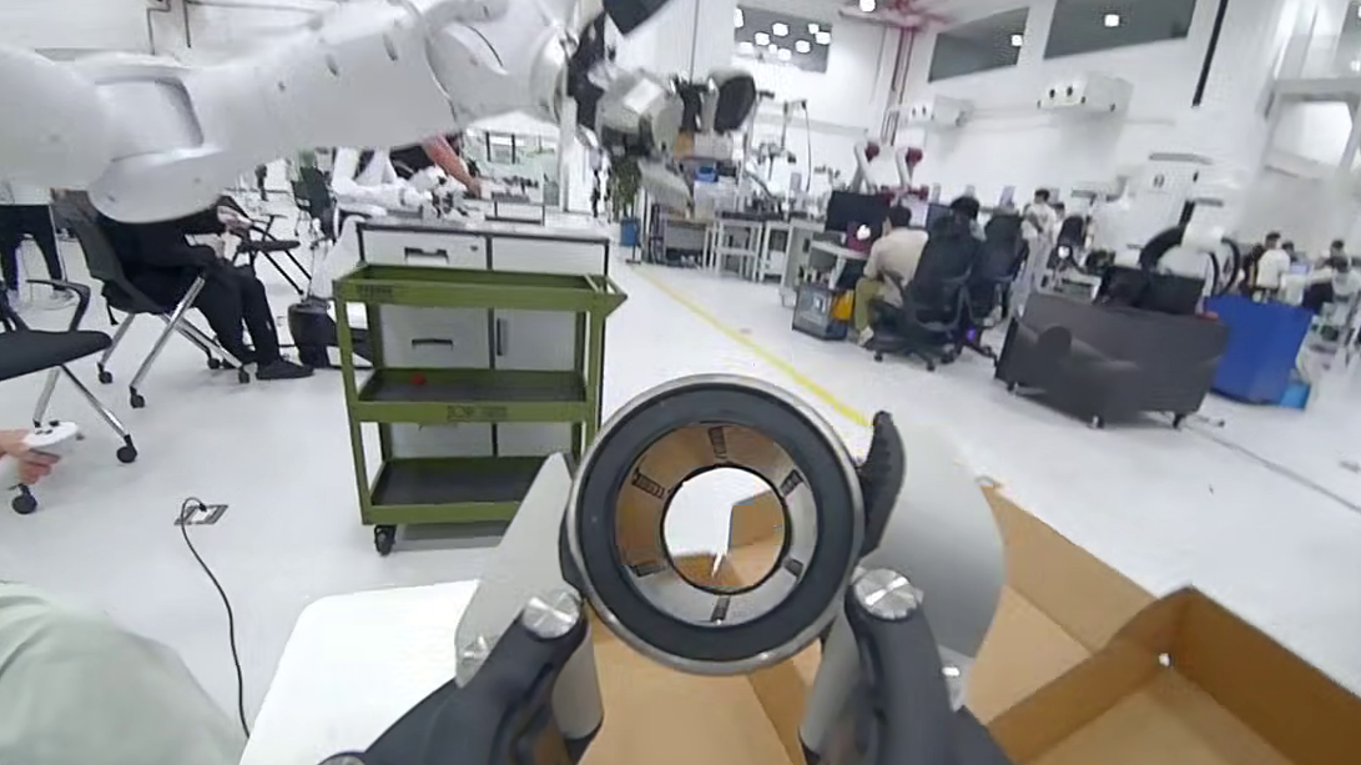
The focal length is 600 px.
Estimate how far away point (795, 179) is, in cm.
562.1
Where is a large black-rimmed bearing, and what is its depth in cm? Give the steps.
Pixel: (821, 528)
Endpoints: (658, 659), (770, 385)
Span in the image = √((770 - 658)² + (659 - 385)²) = 296 px
Physical span ≈ 5.0 cm
Depth = focal length × physical span / span in the image = 600 × 5.0 / 296 = 10.1 cm
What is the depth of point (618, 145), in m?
0.49
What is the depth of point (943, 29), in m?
6.25
